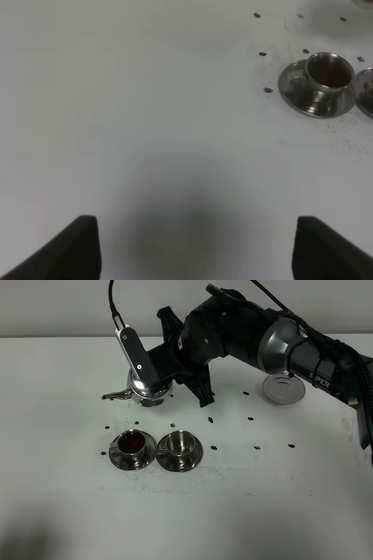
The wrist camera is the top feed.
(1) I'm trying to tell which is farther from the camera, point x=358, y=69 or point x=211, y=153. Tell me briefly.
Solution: Point x=358, y=69, I'd say.
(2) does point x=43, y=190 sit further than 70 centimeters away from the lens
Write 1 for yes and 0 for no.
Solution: 0
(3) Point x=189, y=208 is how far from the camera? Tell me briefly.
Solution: 34.7 centimeters from the camera.
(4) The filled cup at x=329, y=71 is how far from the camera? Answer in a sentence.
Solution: The depth is 42.4 centimeters.
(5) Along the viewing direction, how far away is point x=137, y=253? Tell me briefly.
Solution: Around 32.2 centimeters.
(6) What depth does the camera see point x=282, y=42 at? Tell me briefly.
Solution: 48.2 centimeters, roughly.
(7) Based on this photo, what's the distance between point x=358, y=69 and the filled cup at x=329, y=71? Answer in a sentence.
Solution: I get 7.3 centimeters.
